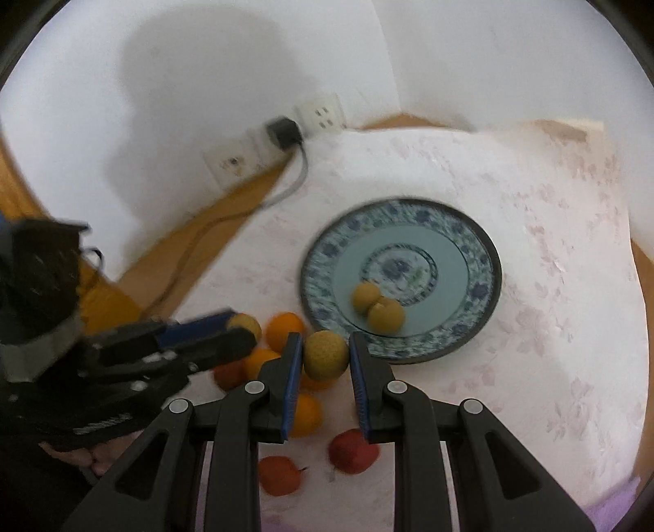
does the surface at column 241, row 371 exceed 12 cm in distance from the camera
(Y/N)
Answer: Y
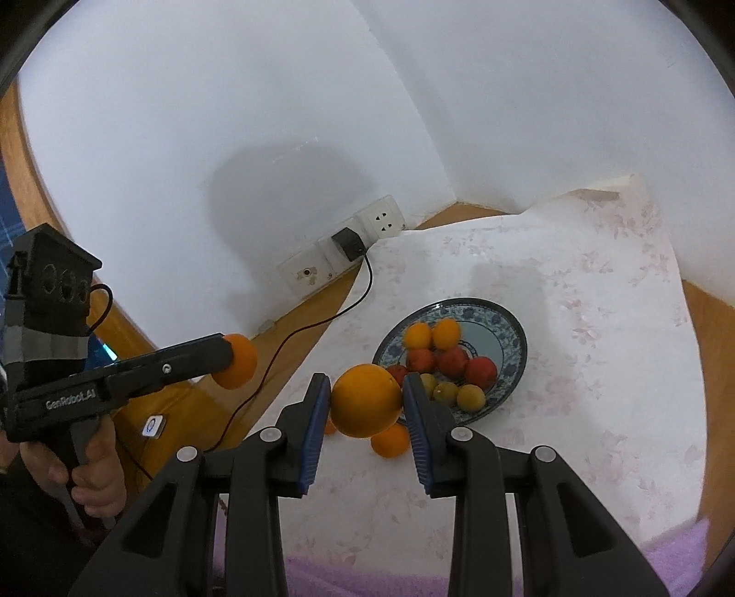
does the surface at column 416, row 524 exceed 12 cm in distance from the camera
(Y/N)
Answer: Y
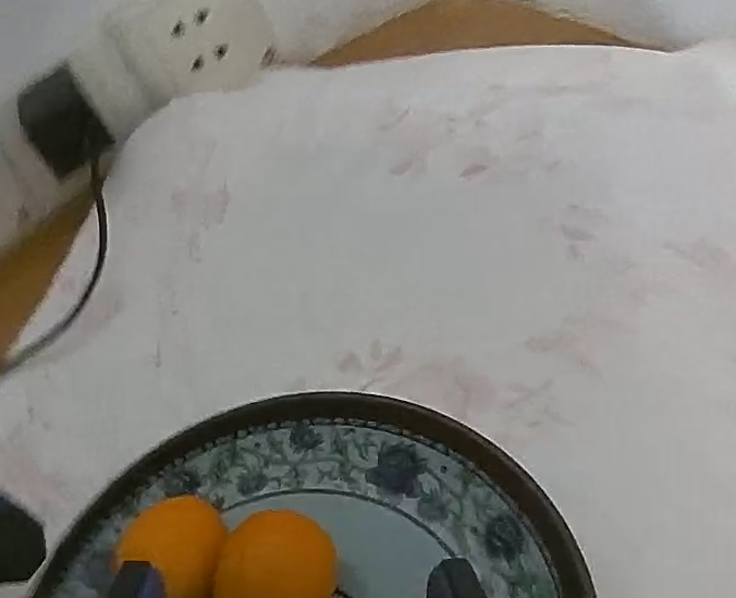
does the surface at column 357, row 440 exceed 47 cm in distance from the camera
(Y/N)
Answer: N
